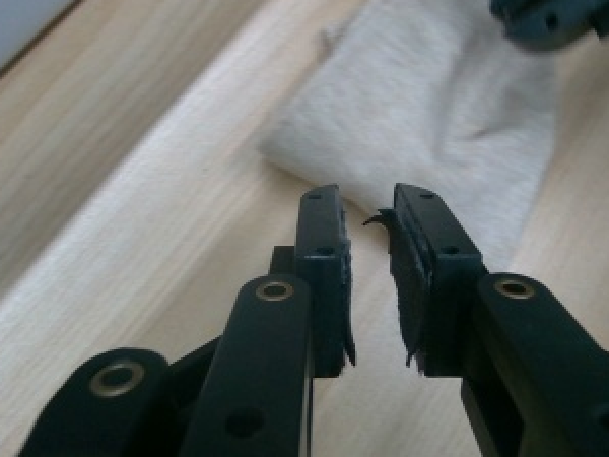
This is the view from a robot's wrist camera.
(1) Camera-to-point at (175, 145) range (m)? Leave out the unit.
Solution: 0.14
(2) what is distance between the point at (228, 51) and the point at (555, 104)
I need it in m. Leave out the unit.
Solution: 0.12
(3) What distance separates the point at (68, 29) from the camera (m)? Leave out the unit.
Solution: 0.15
